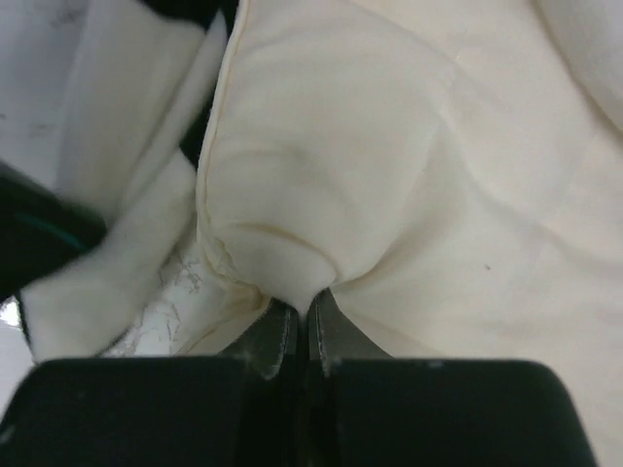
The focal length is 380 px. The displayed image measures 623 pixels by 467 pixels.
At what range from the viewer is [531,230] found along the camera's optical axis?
22.1cm

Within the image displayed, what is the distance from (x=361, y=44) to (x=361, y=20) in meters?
0.01

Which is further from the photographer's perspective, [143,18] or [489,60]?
[489,60]

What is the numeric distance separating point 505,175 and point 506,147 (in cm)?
1.6

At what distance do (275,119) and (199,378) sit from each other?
14.3 cm

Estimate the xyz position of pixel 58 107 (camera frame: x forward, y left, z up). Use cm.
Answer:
(16.9, 11.3, 5.7)

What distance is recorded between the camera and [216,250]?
5.76 inches

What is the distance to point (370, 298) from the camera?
7.79 inches

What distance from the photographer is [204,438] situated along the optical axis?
0.03 metres

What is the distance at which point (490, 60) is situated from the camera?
203mm

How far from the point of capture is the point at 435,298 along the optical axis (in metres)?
0.21

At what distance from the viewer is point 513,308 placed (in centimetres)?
22.3

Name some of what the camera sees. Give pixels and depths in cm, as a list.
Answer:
- pillow [389,147]: 18.3 cm

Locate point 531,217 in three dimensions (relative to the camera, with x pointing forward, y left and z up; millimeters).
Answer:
(220, -129, 10)

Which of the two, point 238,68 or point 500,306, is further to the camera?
point 500,306

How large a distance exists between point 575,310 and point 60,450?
279 millimetres

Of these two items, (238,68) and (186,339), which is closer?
(238,68)

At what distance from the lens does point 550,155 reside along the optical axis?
0.22m
